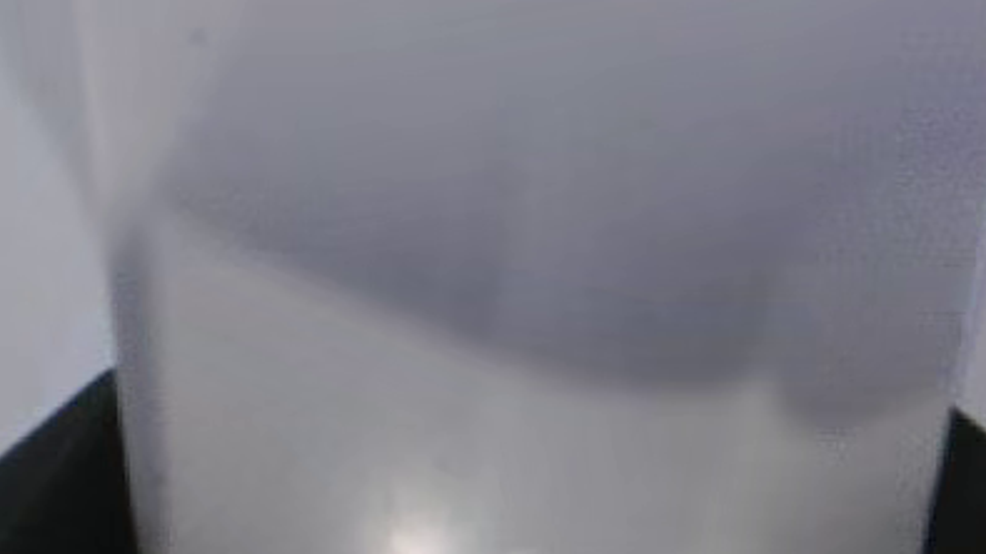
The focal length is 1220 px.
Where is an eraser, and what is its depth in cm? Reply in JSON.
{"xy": [547, 128], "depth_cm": 8.8}
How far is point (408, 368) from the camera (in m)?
0.096
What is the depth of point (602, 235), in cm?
9.1
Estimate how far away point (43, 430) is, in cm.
10.2
